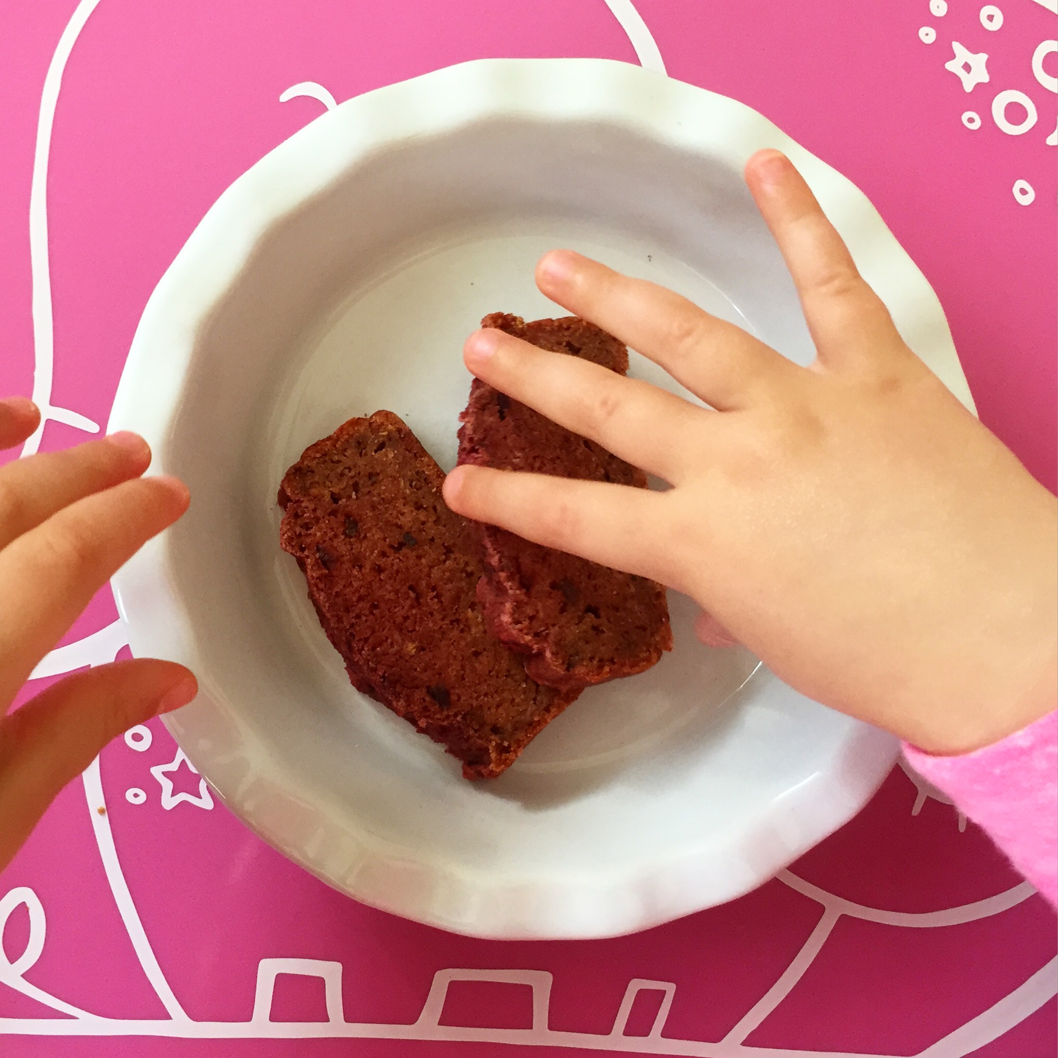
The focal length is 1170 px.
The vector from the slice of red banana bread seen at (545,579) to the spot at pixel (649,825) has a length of 0.059 metres.
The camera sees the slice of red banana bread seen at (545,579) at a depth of 0.254 metres.
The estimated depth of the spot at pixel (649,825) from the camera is 0.256 metres.
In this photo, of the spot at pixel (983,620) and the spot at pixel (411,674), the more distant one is the spot at pixel (411,674).
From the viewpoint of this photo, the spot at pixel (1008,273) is 0.277 metres away.
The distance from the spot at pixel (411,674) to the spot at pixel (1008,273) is 0.169 metres.
